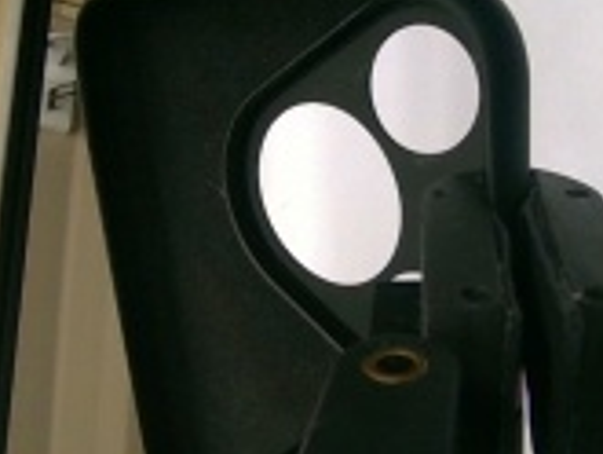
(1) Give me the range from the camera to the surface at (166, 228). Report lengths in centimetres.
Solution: 16.2
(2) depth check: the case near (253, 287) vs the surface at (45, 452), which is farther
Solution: surface at (45, 452)
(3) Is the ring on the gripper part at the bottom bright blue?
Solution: No, that ring is a brass or gold colour.
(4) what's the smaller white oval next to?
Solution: A bigger white oval
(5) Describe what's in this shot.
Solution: A close-up of a black case-like object with openings showing white through them, partly blocked by dark gripper parts at the lower right.
